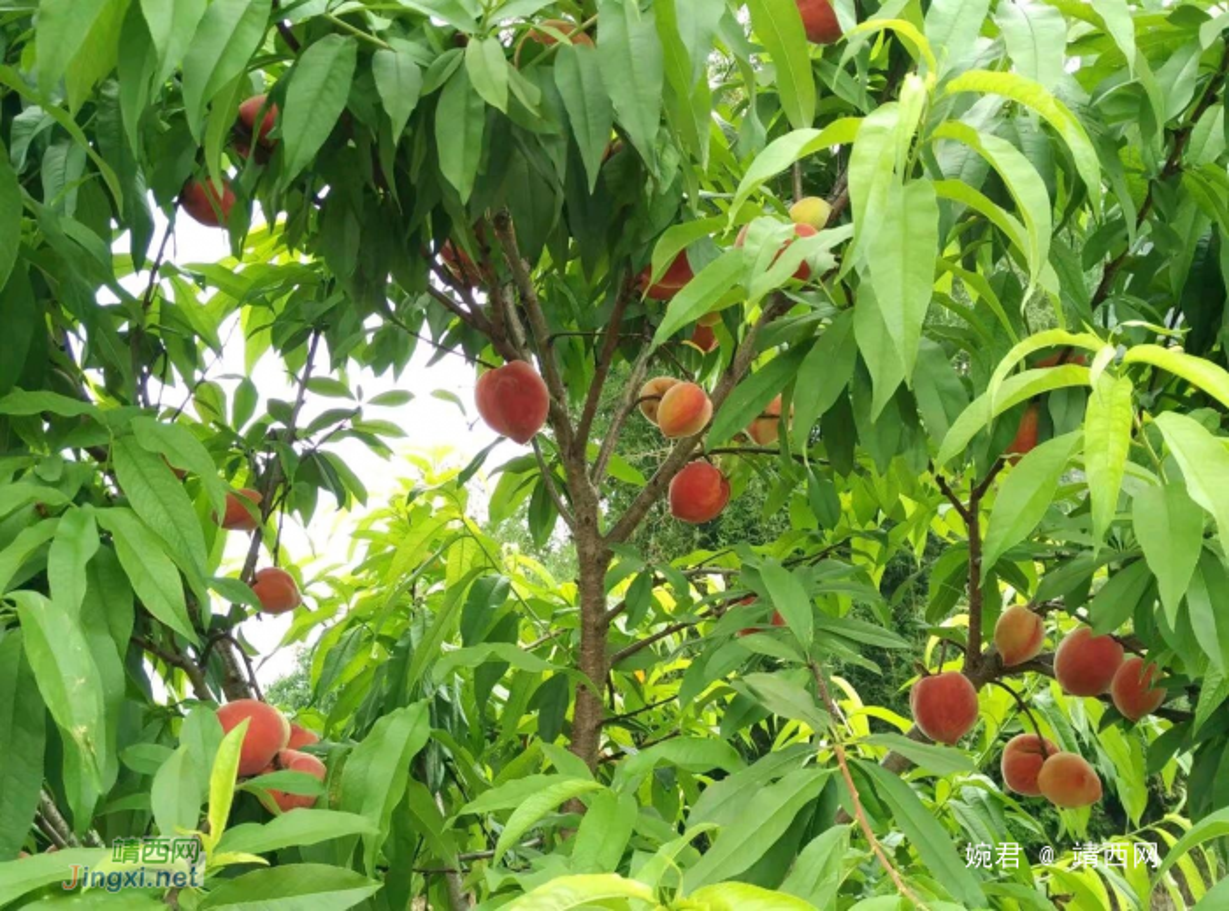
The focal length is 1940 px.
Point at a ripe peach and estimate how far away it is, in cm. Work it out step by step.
Pixel: (797, 232)
Opposite edges: (738, 232), (810, 267)
Span in the image = sqrt((810 - 738)^2 + (267 - 232)^2) = 80 px
Real span: about 6.0 cm
Distance from the camera = focal length * real span / span in the image = 1940 * 6.0 / 80 = 145.5 cm
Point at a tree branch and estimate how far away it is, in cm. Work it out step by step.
Pixel: (694, 439)
Opposite edges: (617, 541), (783, 295)
Span in the image = sqrt((783 - 617)^2 + (541 - 295)^2) = 297 px
Real span: about 25.4 cm
Distance from the camera = focal length * real span / span in the image = 1940 * 25.4 / 297 = 165.9 cm
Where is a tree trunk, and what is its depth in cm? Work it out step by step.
Pixel: (590, 645)
Opposite edges: (589, 766), (594, 529)
Span in the image = sqrt((594 - 589)^2 + (766 - 529)^2) = 237 px
Real span: about 20.7 cm
Distance from the camera = focal length * real span / span in the image = 1940 * 20.7 / 237 = 169.4 cm
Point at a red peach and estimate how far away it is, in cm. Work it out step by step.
Pixel: (513, 401)
Opposite edges: (499, 367), (529, 439)
Span in the image = sqrt((529 - 499)^2 + (439 - 367)^2) = 78 px
Real span: about 7.0 cm
Distance from the camera = focal length * real span / span in the image = 1940 * 7.0 / 78 = 174.1 cm
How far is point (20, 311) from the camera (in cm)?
136.9
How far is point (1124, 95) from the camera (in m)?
1.447
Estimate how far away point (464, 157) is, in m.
1.310
